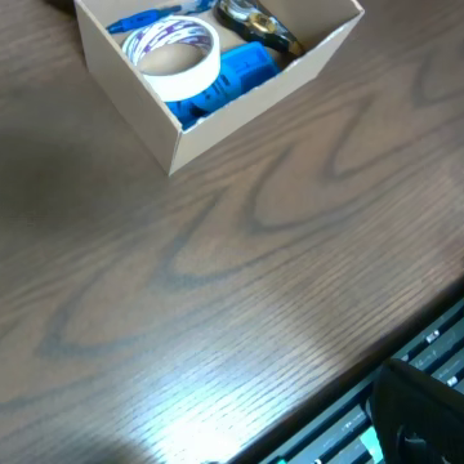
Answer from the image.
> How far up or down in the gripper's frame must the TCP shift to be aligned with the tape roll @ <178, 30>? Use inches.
2.8 up
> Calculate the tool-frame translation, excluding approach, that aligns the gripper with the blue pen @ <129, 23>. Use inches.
1.7 to the left / 3.0 up
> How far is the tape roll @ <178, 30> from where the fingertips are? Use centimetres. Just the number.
38.3
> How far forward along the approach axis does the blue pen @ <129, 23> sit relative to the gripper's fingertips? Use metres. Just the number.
0.347
